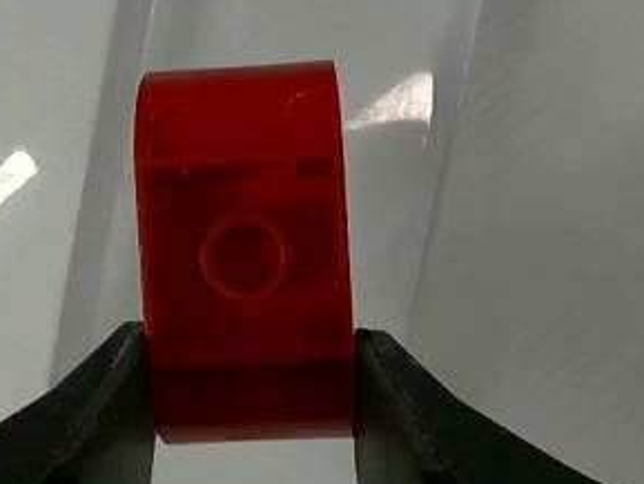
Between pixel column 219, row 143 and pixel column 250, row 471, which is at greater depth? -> pixel column 250, row 471
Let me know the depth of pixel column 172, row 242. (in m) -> 0.130 metres
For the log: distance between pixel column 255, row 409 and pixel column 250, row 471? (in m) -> 0.104 metres
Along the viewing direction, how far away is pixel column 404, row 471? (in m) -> 0.092 metres
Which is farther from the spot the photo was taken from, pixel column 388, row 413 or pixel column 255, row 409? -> pixel column 255, row 409
